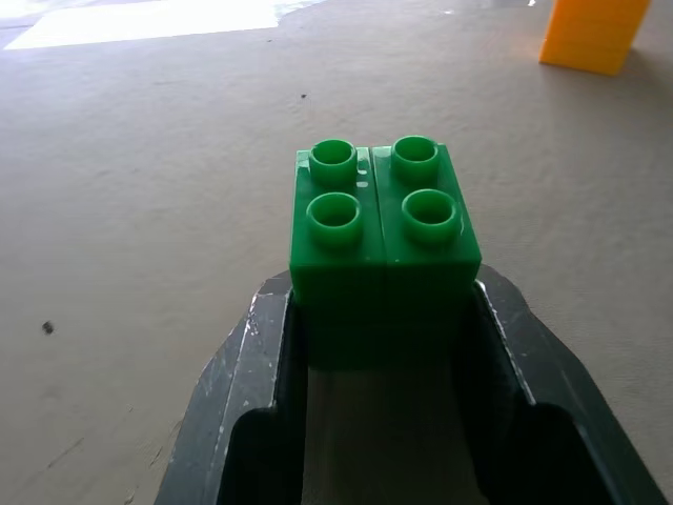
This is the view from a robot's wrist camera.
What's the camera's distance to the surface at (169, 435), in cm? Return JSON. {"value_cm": 8.6}
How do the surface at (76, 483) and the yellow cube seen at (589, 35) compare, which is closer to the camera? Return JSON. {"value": "surface at (76, 483)"}
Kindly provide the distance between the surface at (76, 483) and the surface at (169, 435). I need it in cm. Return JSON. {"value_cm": 1.9}
